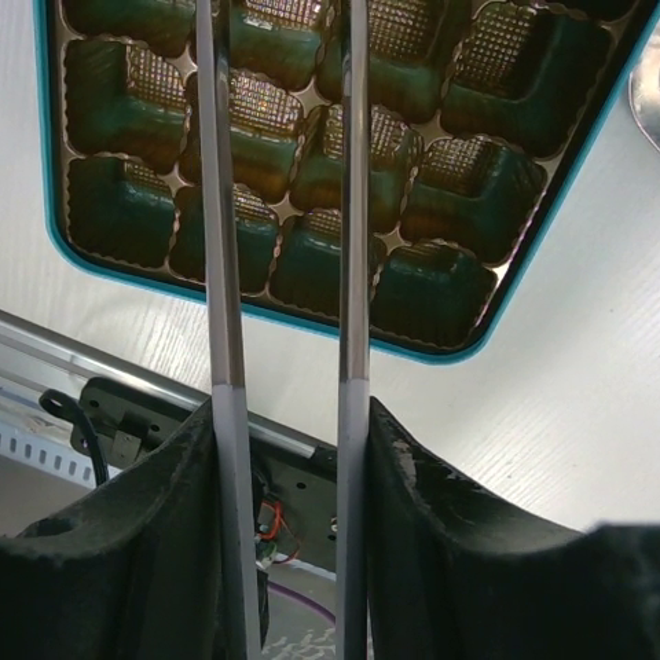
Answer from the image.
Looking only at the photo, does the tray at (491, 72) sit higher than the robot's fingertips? Yes.
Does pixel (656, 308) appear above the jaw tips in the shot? Yes.
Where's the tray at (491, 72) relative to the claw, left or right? Right!
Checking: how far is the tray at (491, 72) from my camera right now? About 8.8 inches.
